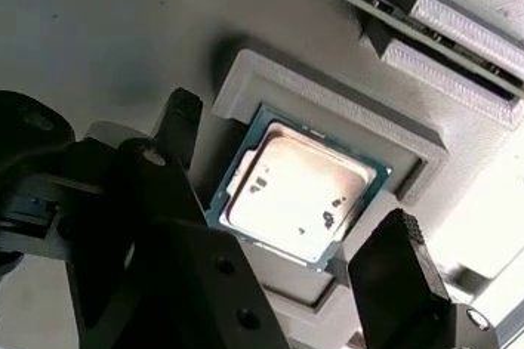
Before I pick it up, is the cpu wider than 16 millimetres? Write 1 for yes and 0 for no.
1
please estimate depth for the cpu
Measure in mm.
I'd estimate 151 millimetres.
